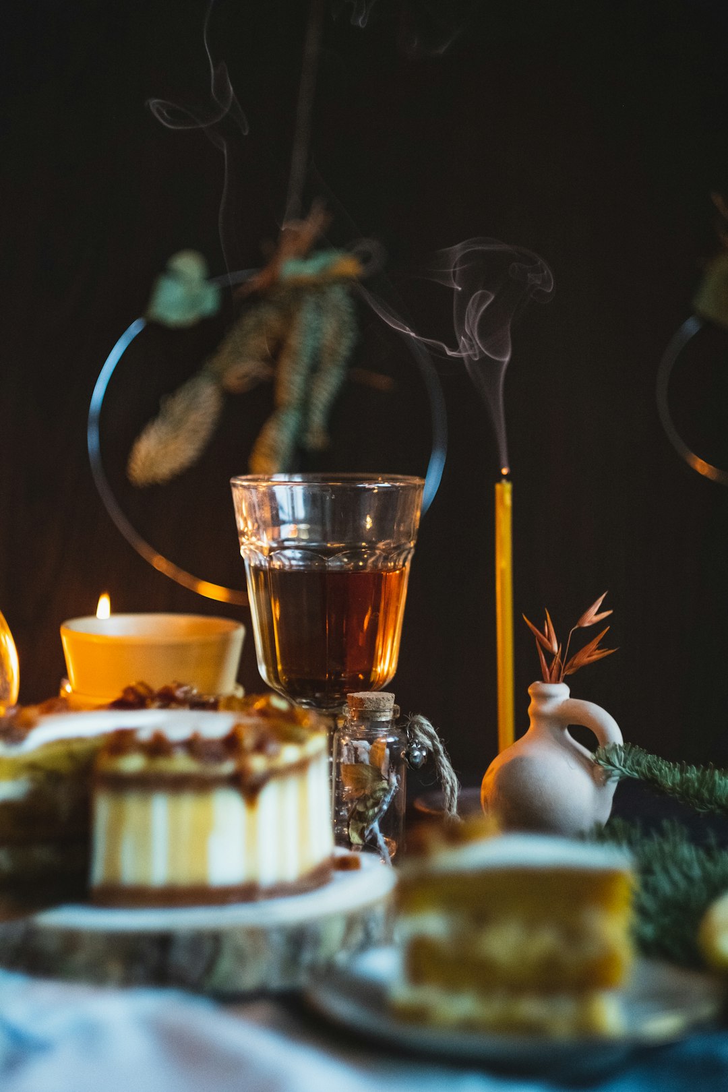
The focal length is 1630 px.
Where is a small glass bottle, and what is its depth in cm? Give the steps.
Position in the image: (369, 776)
Edges: (369, 691), (369, 848)
Size in pixels = 848 - 691 = 157 px
Physical size ≈ 6.8 cm
Depth = focal length × physical size / size in pixels = 1630 × 6.8 / 157 = 70.6 cm
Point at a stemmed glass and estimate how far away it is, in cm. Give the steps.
Position in the image: (326, 579)
Edges: (324, 712), (329, 476)
Size in pixels = √((329 - 324)² + (712 - 476)²) = 236 px
Physical size ≈ 10.9 cm
Depth = focal length × physical size / size in pixels = 1630 × 10.9 / 236 = 75.3 cm
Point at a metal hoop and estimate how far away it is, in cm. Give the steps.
Position in the image: (142, 542)
Edges: (96, 479), (443, 420)
Size in pixels = √((443 - 96)² + (479 - 420)²) = 352 px
Physical size ≈ 22.3 cm
Depth = focal length × physical size / size in pixels = 1630 × 22.3 / 352 = 103.3 cm
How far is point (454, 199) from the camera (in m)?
1.021
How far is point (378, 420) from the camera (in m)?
1.030
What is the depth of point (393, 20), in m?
1.005
